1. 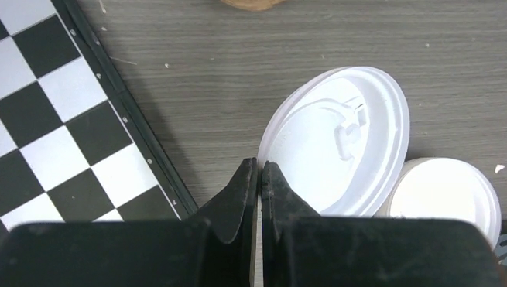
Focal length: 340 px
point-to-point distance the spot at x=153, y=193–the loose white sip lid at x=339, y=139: 14.9 cm
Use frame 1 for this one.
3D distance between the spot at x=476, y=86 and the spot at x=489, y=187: 9.4 cm
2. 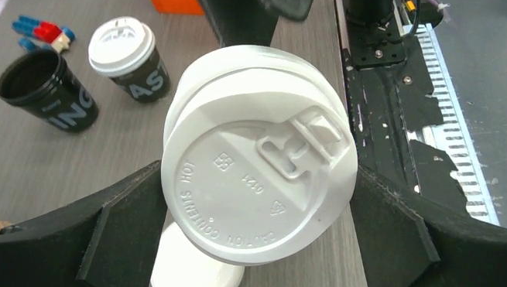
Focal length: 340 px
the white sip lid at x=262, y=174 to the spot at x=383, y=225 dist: 4.5 cm
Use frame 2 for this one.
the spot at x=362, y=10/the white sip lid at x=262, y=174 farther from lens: the spot at x=362, y=10
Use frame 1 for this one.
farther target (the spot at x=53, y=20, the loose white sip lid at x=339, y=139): the spot at x=53, y=20
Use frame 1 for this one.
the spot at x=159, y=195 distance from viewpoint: 25.2 cm
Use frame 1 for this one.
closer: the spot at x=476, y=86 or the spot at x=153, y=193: the spot at x=153, y=193
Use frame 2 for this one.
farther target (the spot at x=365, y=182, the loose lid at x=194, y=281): the loose lid at x=194, y=281
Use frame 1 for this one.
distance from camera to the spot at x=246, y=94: 27.5 cm
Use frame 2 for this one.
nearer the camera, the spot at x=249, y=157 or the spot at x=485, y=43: the spot at x=249, y=157
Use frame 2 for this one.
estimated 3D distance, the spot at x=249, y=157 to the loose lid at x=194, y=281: 25.4 cm
